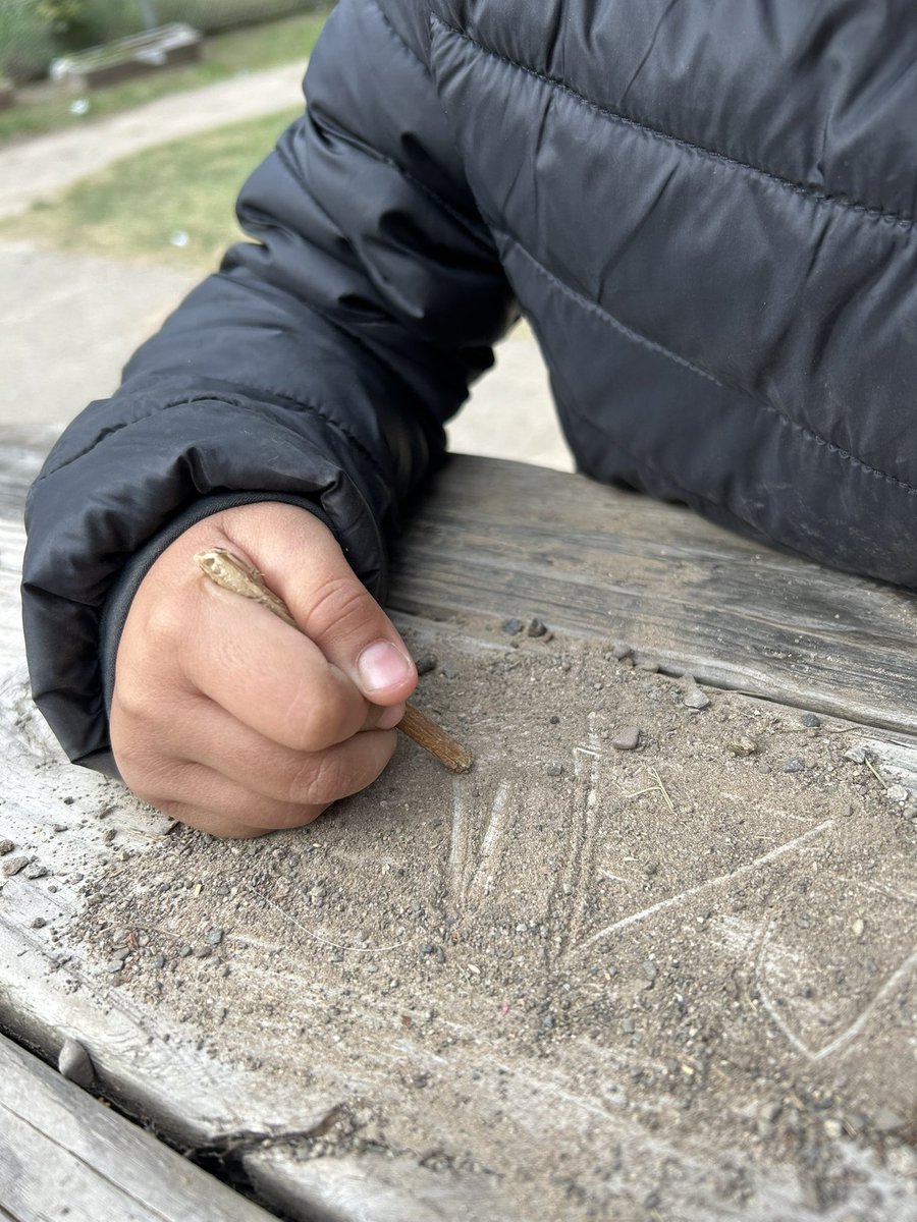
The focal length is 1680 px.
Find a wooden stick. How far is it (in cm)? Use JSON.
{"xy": [261, 594], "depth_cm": 31.9}
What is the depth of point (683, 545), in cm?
40.0
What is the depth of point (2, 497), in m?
0.466
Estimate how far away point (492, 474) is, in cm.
44.8
